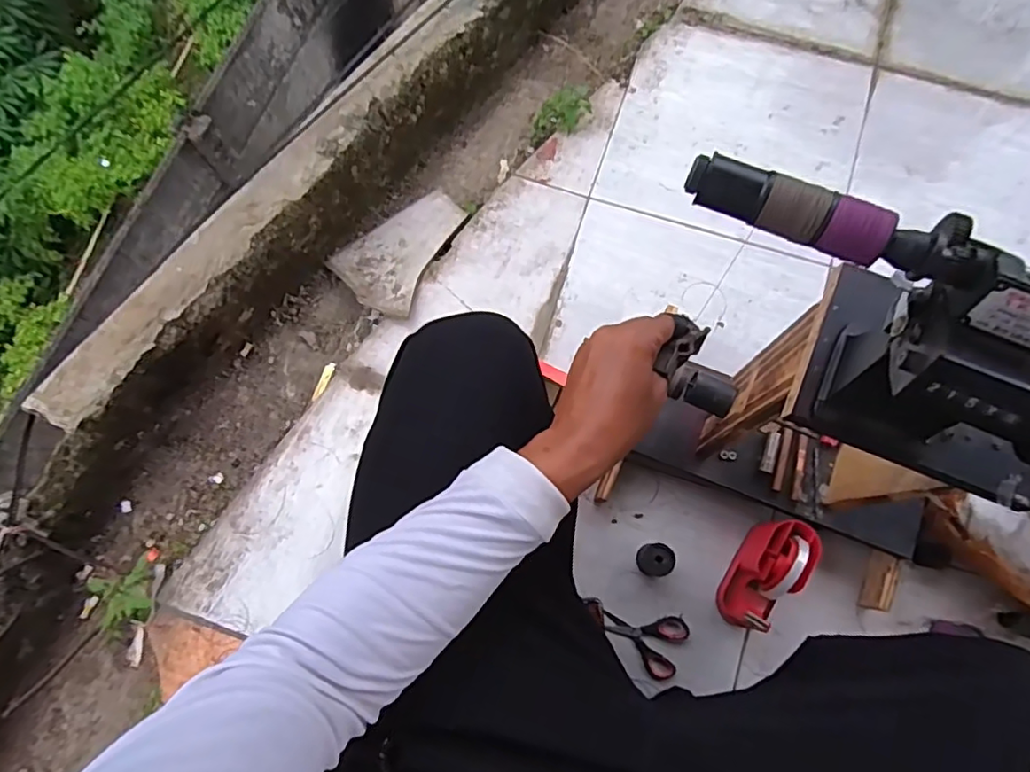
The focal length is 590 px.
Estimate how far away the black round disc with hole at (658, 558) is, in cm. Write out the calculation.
Opposite edges: (635, 560), (676, 560)
Real size: about 5.6 cm
Size in the image = 676 - 635 = 41 px
Depth = focal length * real size / size in the image = 590 * 5.6 / 41 = 80.6 cm
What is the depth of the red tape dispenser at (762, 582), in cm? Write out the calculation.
Opposite edges: (798, 520), (735, 626)
Real size: about 16.2 cm
Size in the image = sqrt((798 - 735)^2 + (626 - 520)^2) = 123 px
Depth = focal length * real size / size in the image = 590 * 16.2 / 123 = 77.7 cm
